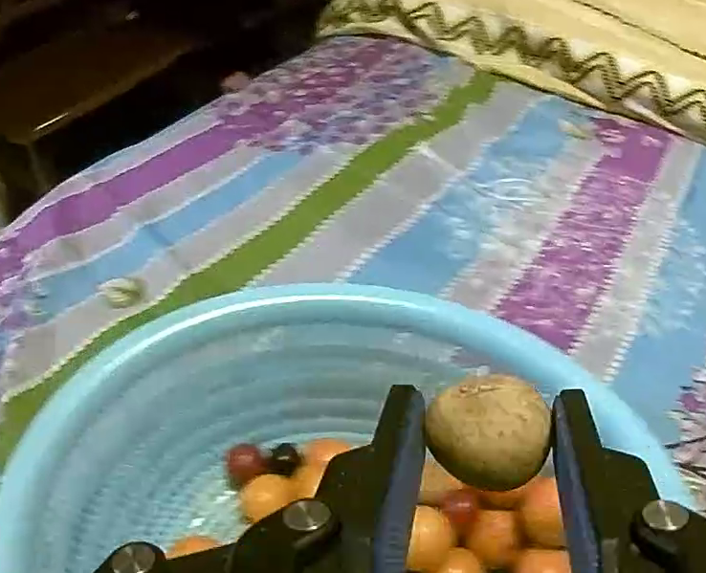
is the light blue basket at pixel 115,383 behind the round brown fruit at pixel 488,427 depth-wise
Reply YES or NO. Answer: YES
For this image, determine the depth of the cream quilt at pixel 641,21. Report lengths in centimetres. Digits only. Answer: 83.4
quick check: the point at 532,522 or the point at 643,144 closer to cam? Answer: point at 532,522
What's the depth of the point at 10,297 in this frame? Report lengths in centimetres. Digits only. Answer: 47.2
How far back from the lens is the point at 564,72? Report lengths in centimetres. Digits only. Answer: 77.1
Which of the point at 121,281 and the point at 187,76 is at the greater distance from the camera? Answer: point at 187,76
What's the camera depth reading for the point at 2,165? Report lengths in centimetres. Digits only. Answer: 116.3
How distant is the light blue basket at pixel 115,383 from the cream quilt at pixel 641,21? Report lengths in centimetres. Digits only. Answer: 94.7
